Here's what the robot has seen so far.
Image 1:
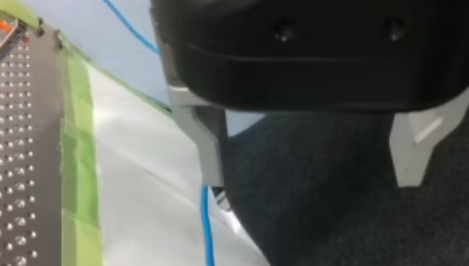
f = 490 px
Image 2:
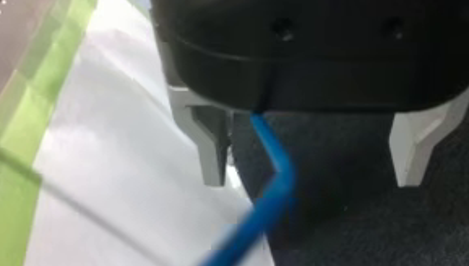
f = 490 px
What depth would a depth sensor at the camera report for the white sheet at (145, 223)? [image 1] 55.0 cm
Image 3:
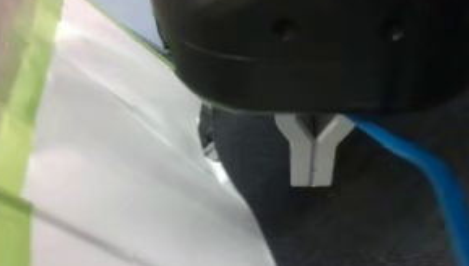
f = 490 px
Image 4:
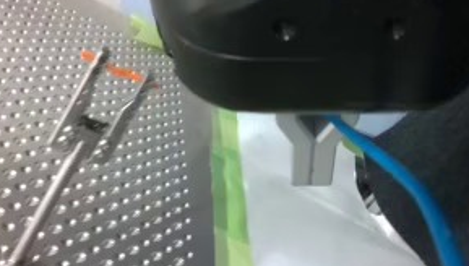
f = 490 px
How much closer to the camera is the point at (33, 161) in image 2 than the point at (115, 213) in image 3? 6.9 cm
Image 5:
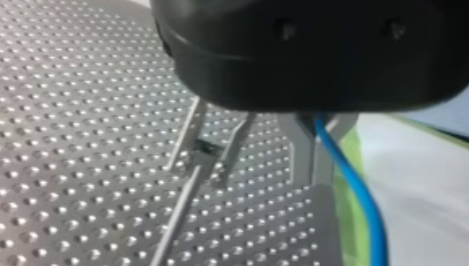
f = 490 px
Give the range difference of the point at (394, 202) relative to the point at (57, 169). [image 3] 17.8 cm
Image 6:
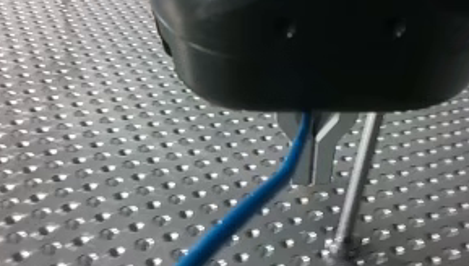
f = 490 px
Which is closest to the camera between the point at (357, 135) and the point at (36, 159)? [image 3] the point at (36, 159)
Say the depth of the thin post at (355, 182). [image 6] 24.3 cm
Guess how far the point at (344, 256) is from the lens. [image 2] 59.6 cm
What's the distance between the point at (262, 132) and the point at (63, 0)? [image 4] 30.3 cm
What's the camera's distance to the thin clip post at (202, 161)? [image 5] 25.7 cm
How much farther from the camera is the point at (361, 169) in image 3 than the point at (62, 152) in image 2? 23.4 cm
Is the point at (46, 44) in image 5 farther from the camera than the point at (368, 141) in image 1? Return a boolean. false
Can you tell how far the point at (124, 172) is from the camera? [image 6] 31.1 cm
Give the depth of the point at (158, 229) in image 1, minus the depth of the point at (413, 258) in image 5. 9.7 cm
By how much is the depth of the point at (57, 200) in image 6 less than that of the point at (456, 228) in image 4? 39.5 cm
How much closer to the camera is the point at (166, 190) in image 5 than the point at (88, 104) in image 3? 11.3 cm
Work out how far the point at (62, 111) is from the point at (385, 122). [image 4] 64.0 cm
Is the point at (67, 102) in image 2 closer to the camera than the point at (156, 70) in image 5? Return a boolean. true
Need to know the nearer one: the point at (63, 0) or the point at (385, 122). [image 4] the point at (63, 0)
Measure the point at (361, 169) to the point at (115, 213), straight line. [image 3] 33.3 cm
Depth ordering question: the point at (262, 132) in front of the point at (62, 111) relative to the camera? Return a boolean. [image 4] false
